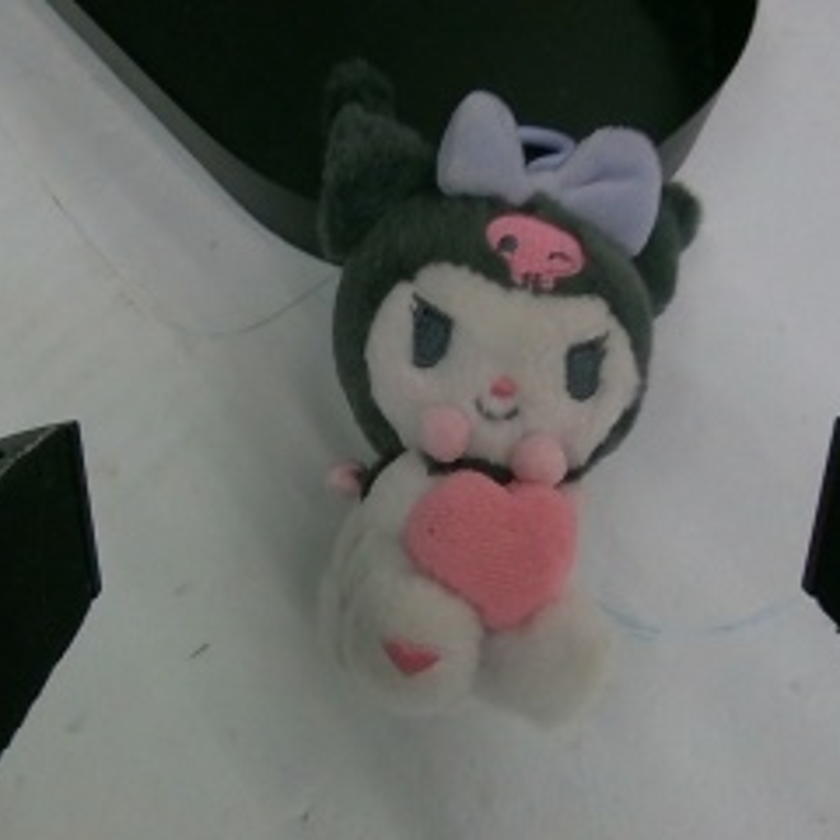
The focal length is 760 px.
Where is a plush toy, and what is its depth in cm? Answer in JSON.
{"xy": [505, 253], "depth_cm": 13.7}
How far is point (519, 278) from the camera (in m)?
0.135
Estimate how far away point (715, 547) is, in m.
0.171
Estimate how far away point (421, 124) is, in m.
0.211
